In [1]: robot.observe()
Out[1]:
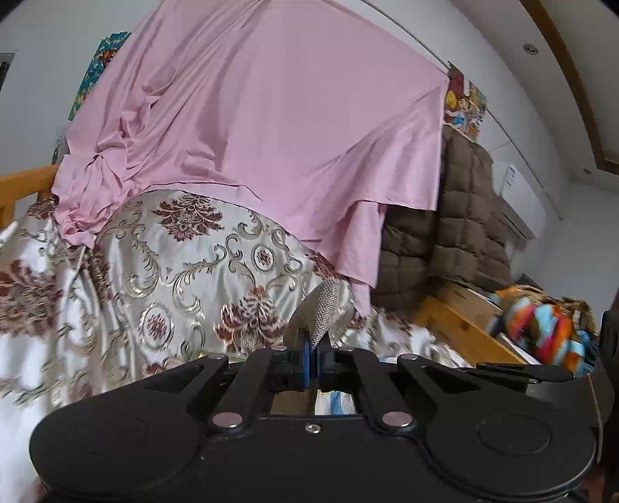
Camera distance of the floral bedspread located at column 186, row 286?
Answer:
19.8 inches.
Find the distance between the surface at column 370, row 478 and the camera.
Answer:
1.7 inches.
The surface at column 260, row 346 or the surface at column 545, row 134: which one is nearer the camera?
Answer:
The surface at column 260, row 346.
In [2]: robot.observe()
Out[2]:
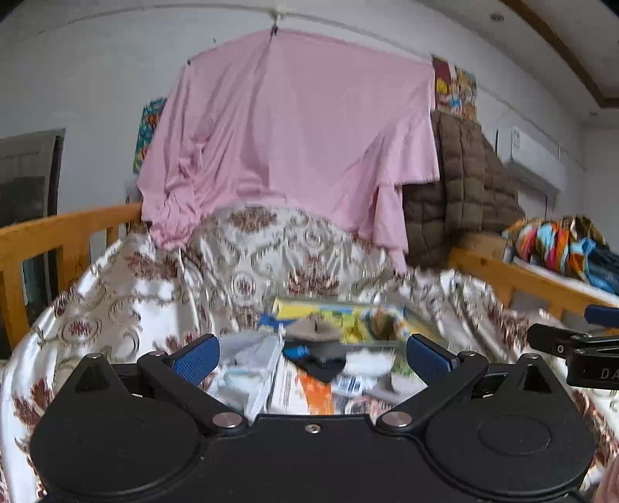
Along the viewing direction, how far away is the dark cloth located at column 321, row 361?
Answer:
16.4 inches.
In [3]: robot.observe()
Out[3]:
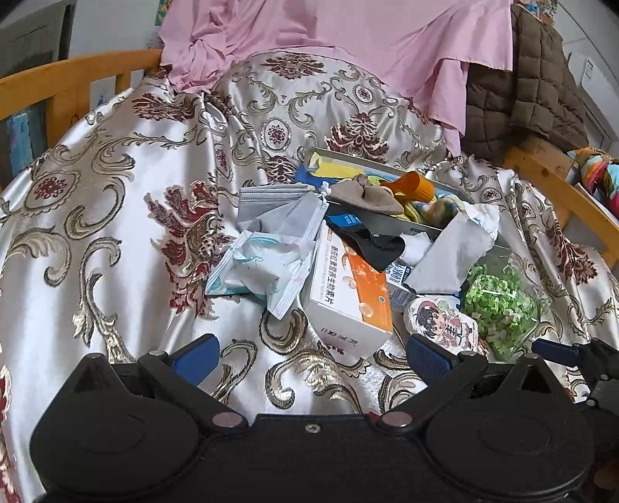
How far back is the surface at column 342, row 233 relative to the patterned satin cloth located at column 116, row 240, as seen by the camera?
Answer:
5.0 inches.
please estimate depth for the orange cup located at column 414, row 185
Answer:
16.6 inches.
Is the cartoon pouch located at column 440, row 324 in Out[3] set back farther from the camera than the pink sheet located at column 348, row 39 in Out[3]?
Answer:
No.
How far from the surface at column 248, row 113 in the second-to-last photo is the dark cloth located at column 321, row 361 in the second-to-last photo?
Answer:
44.8 inches.
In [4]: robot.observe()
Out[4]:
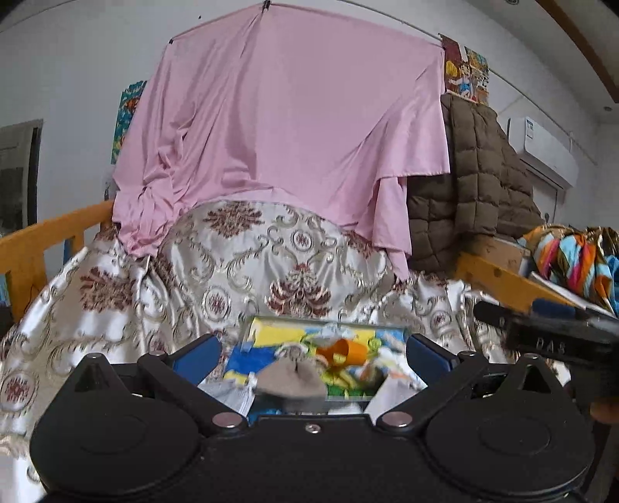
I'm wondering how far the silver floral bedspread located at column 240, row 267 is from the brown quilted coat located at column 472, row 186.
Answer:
28.0 inches.
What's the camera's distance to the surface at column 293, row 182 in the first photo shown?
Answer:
39.9 inches.
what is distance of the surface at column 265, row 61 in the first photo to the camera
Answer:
32.2 inches.
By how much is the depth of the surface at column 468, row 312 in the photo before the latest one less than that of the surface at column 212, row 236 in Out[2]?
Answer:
19.3 inches.
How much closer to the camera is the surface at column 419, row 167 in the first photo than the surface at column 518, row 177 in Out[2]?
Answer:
30.4 inches.
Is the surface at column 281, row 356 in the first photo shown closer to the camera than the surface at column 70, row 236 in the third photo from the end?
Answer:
Yes.
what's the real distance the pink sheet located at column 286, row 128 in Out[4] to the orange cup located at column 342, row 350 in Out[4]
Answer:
35.9 inches.
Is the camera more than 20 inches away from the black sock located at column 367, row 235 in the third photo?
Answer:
No.
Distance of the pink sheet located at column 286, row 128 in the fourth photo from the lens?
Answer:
41.0 inches.
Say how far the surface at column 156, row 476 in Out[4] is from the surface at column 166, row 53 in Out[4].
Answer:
53.3 inches.
